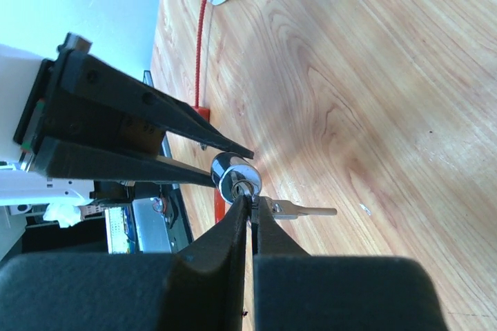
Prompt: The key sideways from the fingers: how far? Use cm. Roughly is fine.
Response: right by 2 centimetres

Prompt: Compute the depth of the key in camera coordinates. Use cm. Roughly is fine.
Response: 16 centimetres

